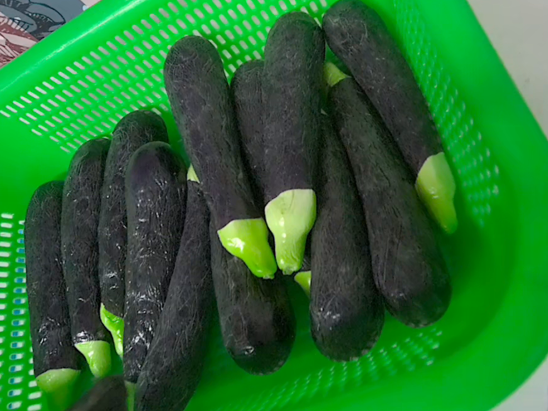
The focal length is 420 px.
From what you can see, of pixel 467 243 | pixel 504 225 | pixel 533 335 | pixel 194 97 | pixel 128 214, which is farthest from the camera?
pixel 128 214

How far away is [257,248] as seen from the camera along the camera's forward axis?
23.8 cm

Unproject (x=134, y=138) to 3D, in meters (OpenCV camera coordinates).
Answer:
(-0.099, -0.048, 0.329)

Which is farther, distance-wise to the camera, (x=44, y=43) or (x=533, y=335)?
(x=44, y=43)

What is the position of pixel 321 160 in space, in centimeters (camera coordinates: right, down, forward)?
(2.9, -2.5, 24.5)

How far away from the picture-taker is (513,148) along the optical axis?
0.464 ft

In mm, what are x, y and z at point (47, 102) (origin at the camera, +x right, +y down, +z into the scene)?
(-164, -73, 338)

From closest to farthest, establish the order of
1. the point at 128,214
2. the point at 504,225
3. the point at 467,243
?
1. the point at 504,225
2. the point at 467,243
3. the point at 128,214

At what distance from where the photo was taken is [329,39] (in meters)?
0.27

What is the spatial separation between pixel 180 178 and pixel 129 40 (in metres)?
0.10

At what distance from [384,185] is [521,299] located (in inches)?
3.93

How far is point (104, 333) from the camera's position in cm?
32.1

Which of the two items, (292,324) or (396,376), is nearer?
(396,376)

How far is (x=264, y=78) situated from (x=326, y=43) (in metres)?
0.05

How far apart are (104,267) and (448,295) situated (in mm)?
231

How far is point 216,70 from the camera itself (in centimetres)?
28.2

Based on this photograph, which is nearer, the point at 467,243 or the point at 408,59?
the point at 467,243

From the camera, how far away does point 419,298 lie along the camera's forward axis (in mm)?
197

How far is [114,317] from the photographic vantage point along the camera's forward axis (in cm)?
31.3

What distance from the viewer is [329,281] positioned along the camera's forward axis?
0.704 ft

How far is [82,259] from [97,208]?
0.116ft

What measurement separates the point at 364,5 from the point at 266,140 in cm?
10.5

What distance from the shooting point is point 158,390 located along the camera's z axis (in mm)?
266
